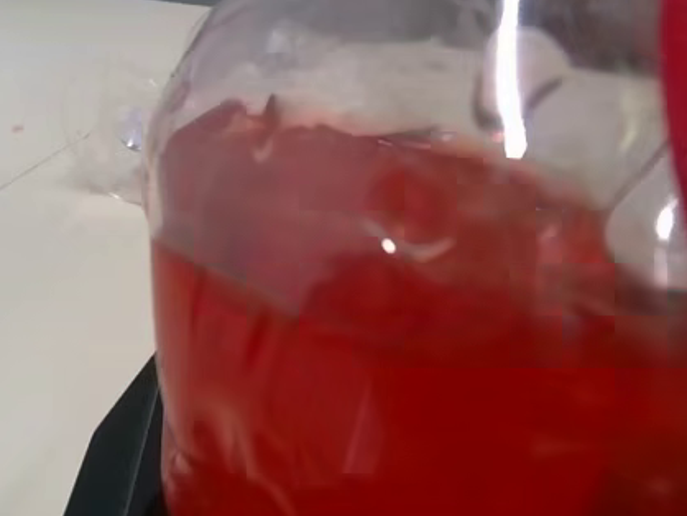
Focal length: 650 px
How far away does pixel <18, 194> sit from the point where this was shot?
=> 30.6cm
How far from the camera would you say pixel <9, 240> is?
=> 27.5cm
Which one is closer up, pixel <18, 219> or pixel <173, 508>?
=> pixel <173, 508>
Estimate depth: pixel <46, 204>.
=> 30.1cm
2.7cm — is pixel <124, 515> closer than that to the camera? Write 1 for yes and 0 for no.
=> 0
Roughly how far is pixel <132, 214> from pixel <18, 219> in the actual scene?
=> 5.2cm
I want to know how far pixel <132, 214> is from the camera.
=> 29.8cm
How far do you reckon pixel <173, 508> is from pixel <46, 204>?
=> 26.9cm
